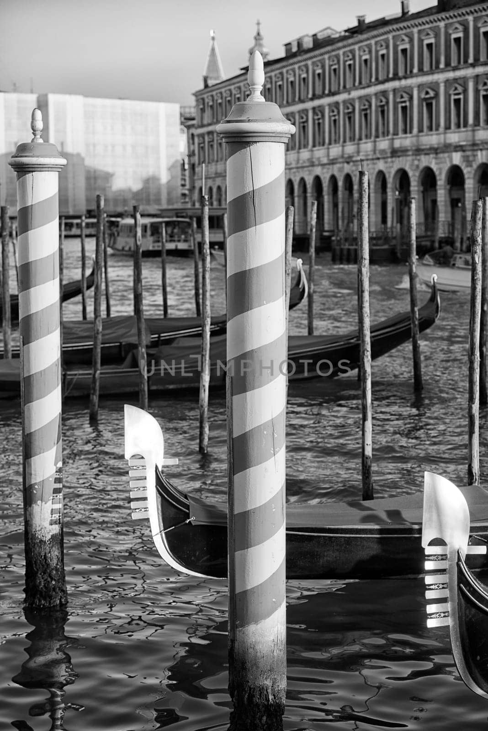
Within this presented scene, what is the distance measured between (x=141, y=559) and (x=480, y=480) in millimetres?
2215

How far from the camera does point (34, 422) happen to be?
3.19 meters

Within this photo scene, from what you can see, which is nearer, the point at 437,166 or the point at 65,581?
the point at 65,581

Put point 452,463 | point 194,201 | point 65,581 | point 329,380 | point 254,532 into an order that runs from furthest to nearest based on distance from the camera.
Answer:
point 194,201
point 329,380
point 452,463
point 65,581
point 254,532

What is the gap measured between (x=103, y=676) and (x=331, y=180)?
25.6 m

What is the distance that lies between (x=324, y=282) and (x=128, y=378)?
436 inches

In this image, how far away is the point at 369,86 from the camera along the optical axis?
81.0 ft

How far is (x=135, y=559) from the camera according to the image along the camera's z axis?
13.7ft

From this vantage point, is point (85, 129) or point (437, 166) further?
point (85, 129)

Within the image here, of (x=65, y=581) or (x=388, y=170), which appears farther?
(x=388, y=170)

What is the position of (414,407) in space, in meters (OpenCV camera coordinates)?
(1.34, 0.33, 7.86)

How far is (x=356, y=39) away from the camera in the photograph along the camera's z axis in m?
25.0

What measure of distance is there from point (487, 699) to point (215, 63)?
45.1m

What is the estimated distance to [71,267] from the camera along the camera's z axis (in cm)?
2553

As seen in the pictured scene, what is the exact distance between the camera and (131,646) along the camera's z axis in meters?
3.28

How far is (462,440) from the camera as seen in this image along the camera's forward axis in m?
6.77

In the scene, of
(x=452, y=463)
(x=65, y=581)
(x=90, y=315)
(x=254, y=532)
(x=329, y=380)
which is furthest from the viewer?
(x=90, y=315)

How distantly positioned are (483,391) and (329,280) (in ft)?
37.7

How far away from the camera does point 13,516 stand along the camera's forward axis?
15.7 ft

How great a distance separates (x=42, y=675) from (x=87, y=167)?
42.7 meters

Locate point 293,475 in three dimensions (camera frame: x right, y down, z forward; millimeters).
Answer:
(292, 649, 5867)

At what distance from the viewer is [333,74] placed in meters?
26.8

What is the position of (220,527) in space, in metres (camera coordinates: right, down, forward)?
(-0.08, 0.55, 3.39)
